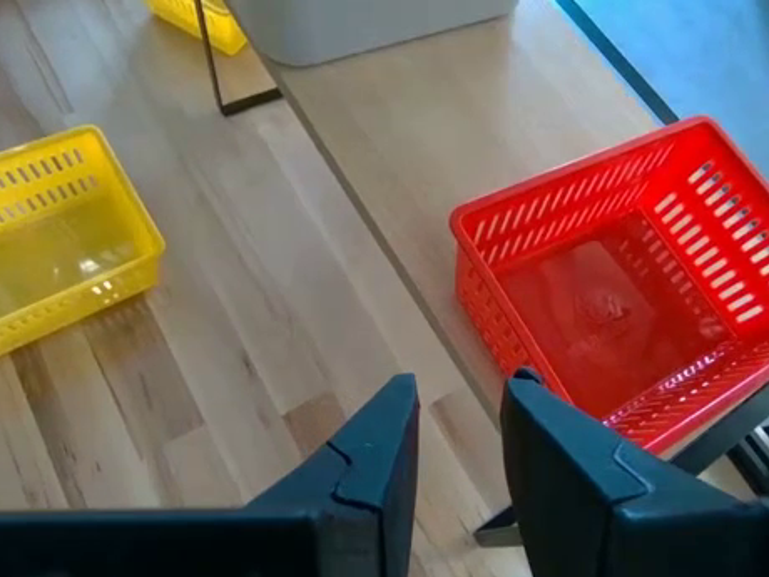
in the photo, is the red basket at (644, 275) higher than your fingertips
Yes.
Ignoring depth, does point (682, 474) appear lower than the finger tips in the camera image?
Yes.
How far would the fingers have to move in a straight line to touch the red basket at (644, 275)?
Around 21.8cm to the red basket.
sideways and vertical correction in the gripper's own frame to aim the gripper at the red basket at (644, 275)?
The gripper should go 11.5cm to the right and 3.3cm down.
